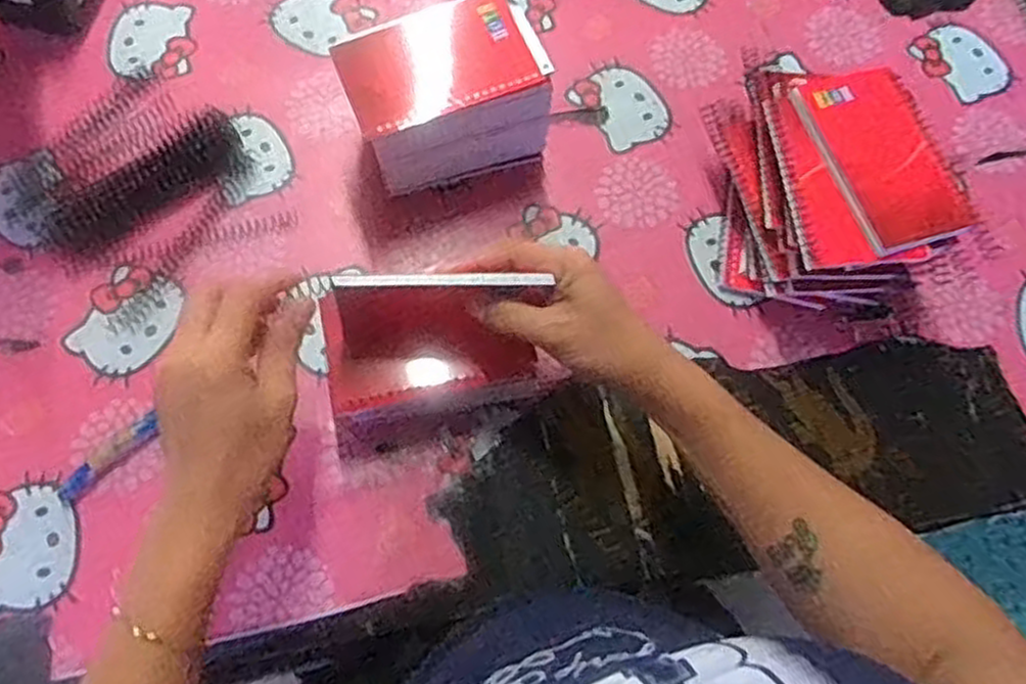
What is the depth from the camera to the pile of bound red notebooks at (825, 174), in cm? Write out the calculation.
Opposite edges: (718, 188), (965, 188)
Real size across the view ≈ 18.7 cm
Size in pixels = 965 - 718 = 247 px
Focal length ≈ 780 px
Depth = focal length × real size / size in pixels = 780 × 18.7 / 247 = 59.1 cm
